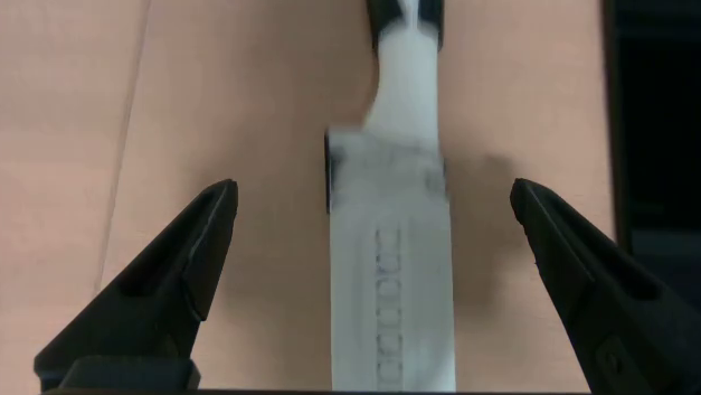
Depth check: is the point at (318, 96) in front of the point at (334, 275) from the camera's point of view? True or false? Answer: False.
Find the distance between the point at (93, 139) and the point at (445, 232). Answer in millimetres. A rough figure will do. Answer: Roughly 164 mm.
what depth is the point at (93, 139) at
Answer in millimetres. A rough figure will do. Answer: It's roughly 167 mm from the lens.
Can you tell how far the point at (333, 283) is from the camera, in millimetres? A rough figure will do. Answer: Approximately 146 mm.
